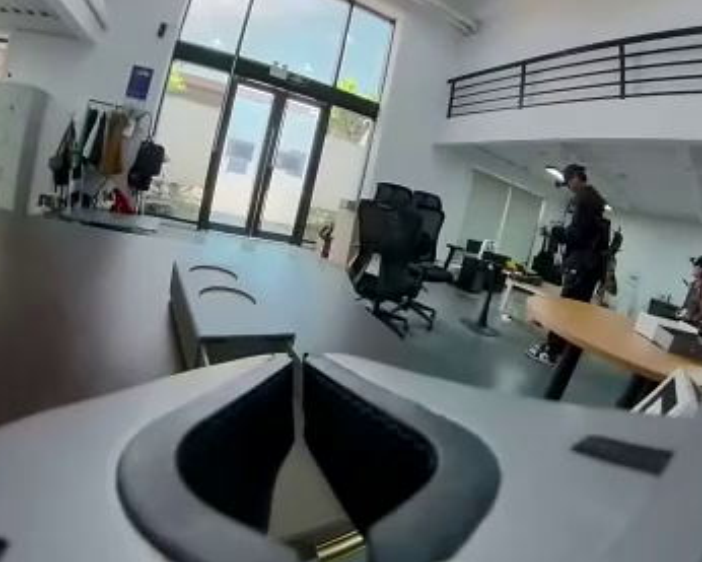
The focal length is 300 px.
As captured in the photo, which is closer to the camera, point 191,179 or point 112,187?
point 112,187

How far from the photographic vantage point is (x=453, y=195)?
19.357 ft

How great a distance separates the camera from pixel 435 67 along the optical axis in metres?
4.758

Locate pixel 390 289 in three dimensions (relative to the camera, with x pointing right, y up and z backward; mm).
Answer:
(290, -63, -2299)

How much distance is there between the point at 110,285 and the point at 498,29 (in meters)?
6.298

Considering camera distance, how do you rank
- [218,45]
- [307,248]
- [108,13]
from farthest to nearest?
1. [307,248]
2. [218,45]
3. [108,13]

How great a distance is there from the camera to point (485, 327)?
337.1 cm

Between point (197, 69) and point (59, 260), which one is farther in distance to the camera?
point (197, 69)

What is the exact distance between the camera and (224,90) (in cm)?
364.7

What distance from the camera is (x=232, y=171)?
4207 millimetres

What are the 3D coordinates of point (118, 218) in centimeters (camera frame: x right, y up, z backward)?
(-274.4, 63.2, -293.3)

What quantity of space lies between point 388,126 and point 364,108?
1.750 ft

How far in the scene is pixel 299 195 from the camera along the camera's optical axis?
190.46 inches

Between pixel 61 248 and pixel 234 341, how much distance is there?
515mm

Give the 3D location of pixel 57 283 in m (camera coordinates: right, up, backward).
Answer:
(-0.468, -0.032, -0.368)

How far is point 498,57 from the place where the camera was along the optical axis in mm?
4108

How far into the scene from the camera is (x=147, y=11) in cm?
244.0

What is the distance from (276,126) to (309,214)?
5.087 ft

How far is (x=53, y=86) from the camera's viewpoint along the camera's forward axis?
7.332ft

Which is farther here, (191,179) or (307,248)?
(307,248)

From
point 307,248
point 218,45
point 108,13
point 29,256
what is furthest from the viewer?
point 307,248

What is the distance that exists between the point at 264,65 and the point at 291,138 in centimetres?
125.1

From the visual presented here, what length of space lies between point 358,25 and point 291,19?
4.006 ft
